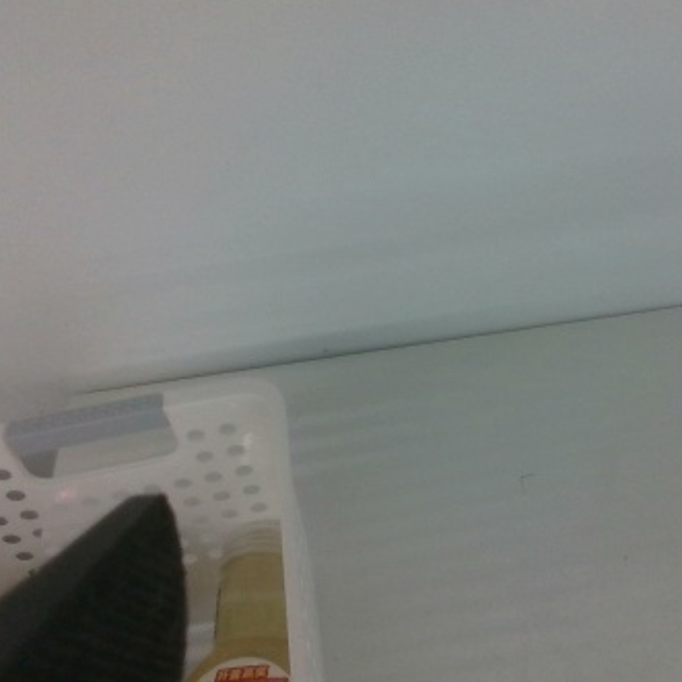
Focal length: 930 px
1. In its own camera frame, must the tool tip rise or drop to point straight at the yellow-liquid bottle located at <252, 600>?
Down.
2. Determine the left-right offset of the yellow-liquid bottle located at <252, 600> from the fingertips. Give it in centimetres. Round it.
10 centimetres left.
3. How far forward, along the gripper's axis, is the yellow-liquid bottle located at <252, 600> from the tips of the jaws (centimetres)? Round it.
29 centimetres.
